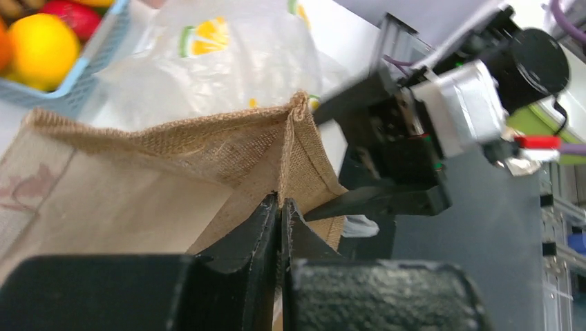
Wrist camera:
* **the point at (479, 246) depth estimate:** 594 mm.
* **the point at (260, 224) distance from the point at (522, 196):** 797 mm.
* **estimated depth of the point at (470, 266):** 570 mm.
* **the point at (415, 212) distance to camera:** 238 mm.
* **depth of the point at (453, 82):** 186 mm.
